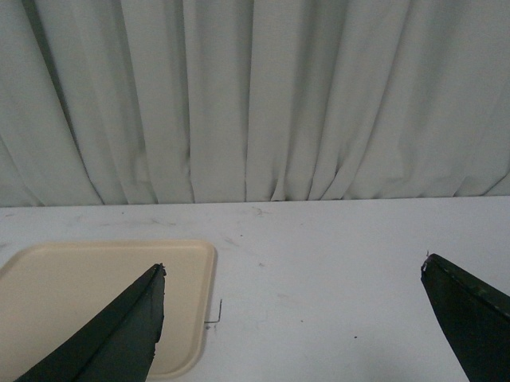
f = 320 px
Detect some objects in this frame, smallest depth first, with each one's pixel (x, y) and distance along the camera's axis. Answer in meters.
beige plastic tray: [49, 292]; 0.426 m
gray curtain: [102, 101]; 0.472 m

